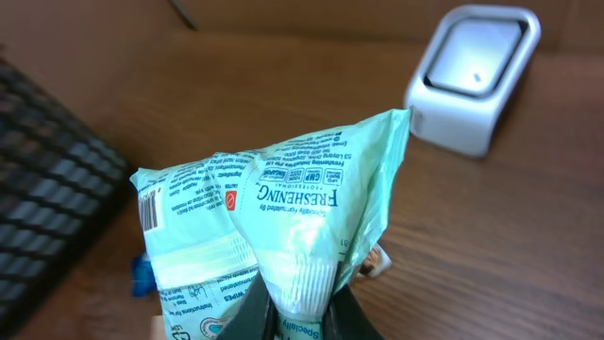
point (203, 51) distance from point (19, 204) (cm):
48.4
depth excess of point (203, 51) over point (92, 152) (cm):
27.5
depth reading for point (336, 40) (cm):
53.4
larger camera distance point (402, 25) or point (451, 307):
point (402, 25)
